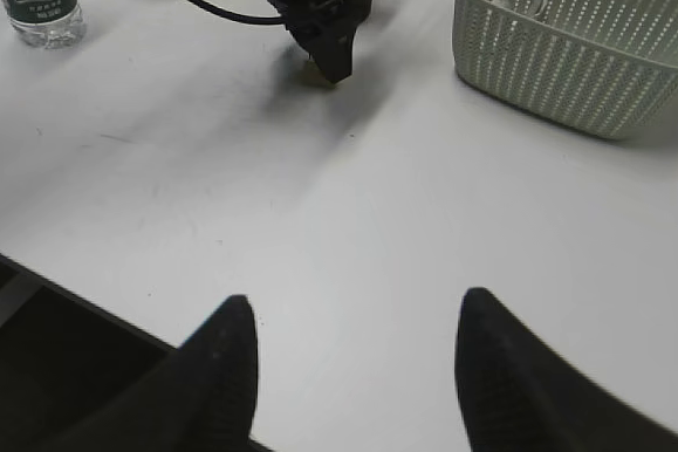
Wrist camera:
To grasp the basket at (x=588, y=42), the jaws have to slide right.
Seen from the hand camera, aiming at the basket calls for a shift up.
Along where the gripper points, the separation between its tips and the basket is 13 inches.
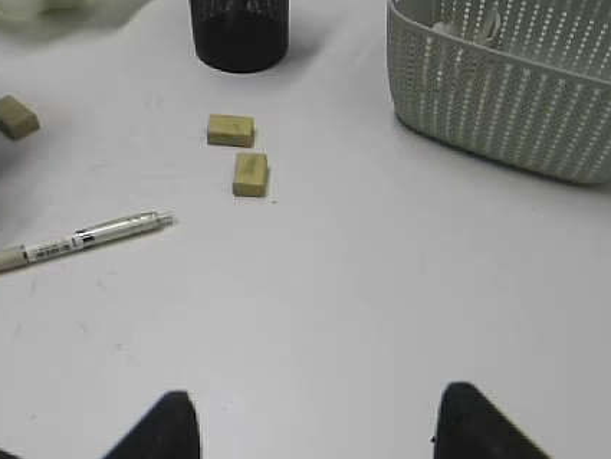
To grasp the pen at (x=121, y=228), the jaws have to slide left.
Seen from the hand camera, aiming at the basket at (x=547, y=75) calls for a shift up.
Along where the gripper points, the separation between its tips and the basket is 14 inches.
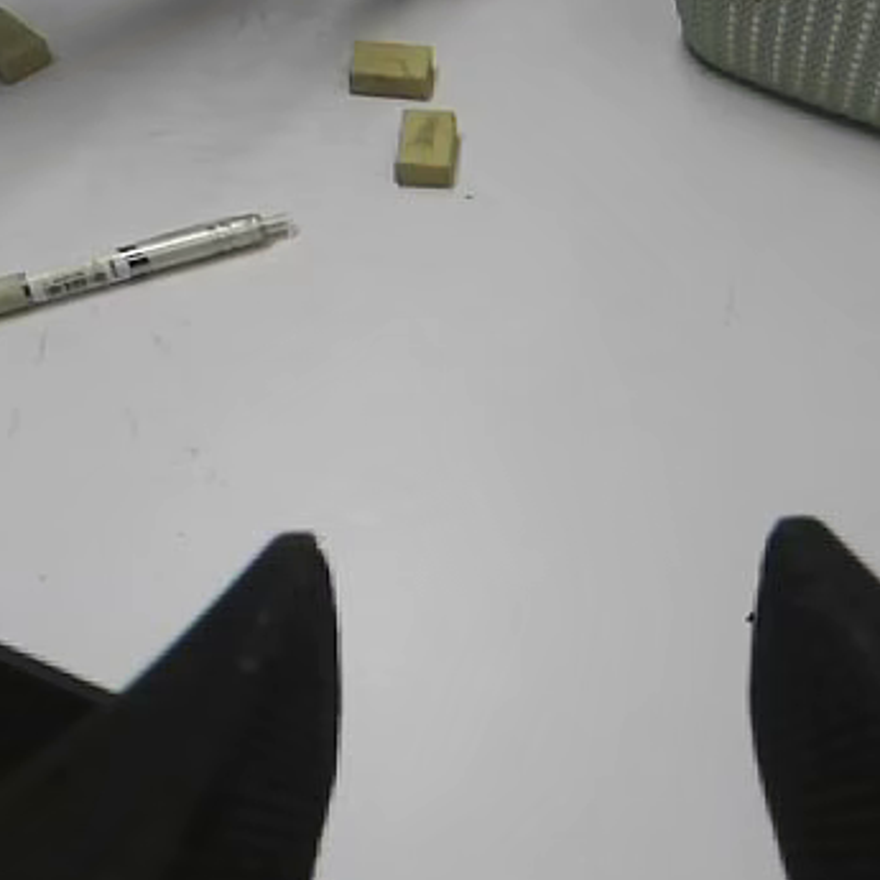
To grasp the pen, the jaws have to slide left.
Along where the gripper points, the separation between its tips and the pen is 12 inches.
